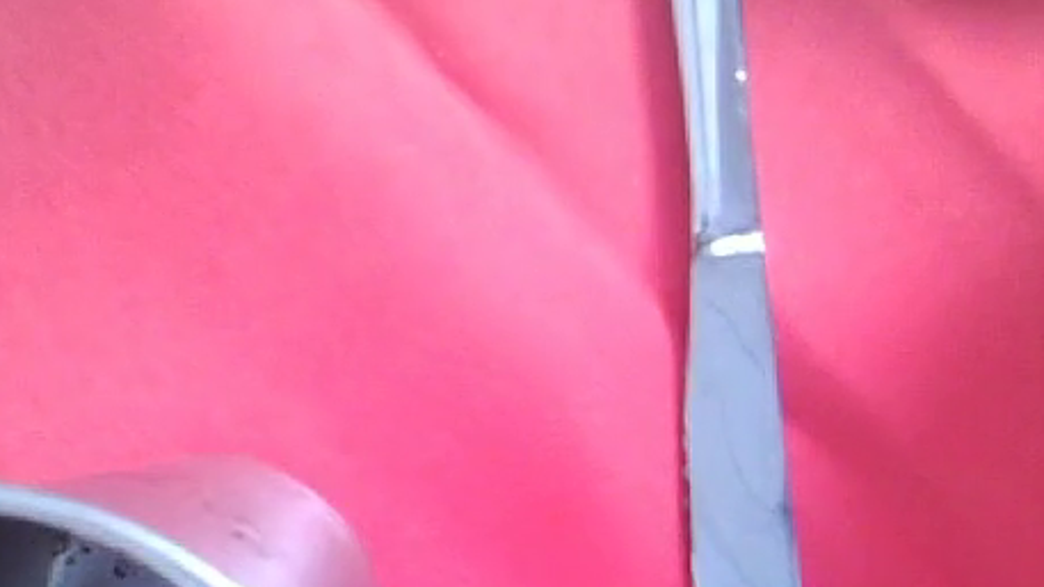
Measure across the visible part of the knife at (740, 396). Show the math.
Real span: about 1.5 cm
Opposite edges: (685, 402), (776, 393)
Apparent span = sqrt((776 - 685)^2 + (402 - 393)^2) = 91 px
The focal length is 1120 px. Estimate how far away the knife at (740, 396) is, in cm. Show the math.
Distance from the camera = focal length * real span / apparent span = 1120 * 1.5 / 91 = 18.5 cm
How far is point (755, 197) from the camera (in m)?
0.18
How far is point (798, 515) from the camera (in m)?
0.18
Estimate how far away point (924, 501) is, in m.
0.18
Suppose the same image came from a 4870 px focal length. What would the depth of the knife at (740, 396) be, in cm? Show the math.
Distance from the camera = focal length * real span / apparent span = 4870 * 1.5 / 91 = 80.3 cm
